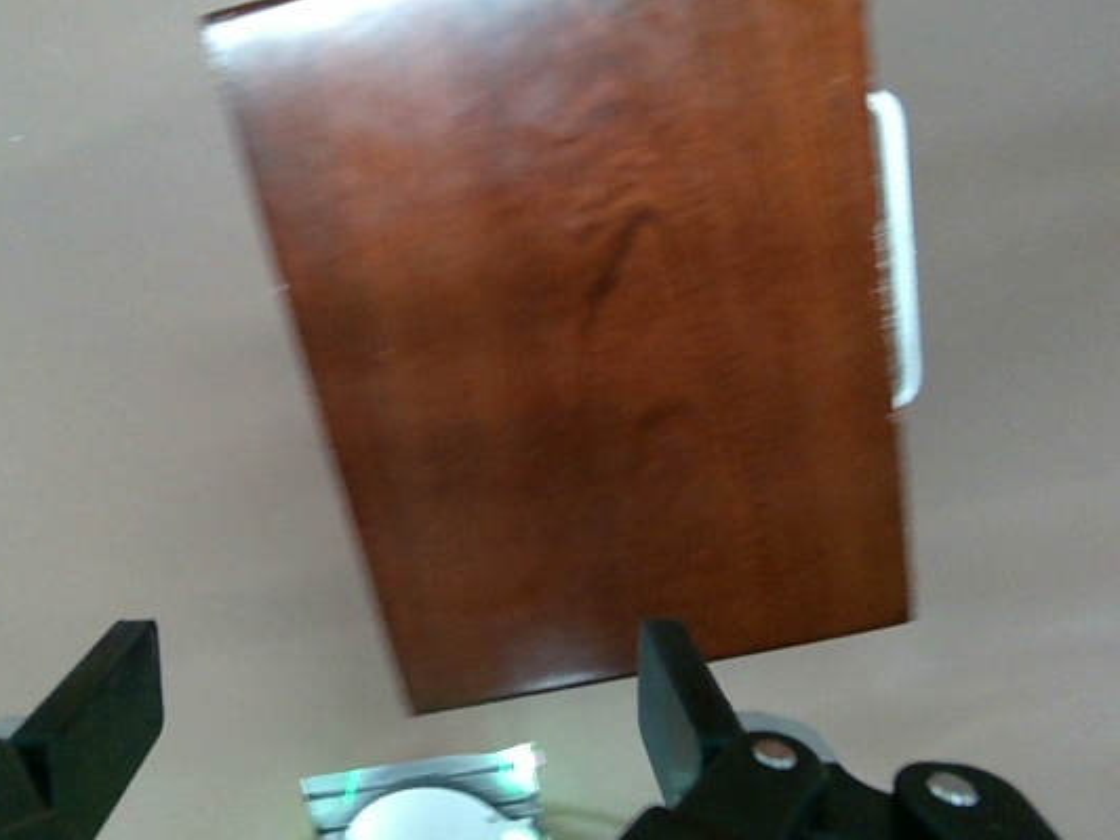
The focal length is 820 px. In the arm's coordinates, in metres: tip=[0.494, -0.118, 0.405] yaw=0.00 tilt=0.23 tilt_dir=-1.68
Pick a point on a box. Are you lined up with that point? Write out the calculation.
Box: at (594, 314)
Going straight down, the gripper lands at: (439, 342)
Error right in the picture ~ 0.067 m
Error up in the picture ~ 0.012 m
Picture right, in the arm's axes = (cos(yaw), sin(yaw)) = (cos(0.00), sin(0.00)) = (1.000, 0.000)
Picture up, in the arm's axes = (-sin(yaw), cos(yaw)) = (0.000, 1.000)
Move = error right * picture right + error up * picture up = 0.067 * (1.000, 0.000) + 0.012 * (0.000, 1.000) = (0.067, 0.012) m
New position = tip + move = (0.494, -0.118) + (0.067, 0.012) = (0.561, -0.106) m
Length of the move = sqrt(0.067**2 + 0.012**2) = 0.068 m
Lined up (within 0.02 m)? 0.068 >= 0.02, so no
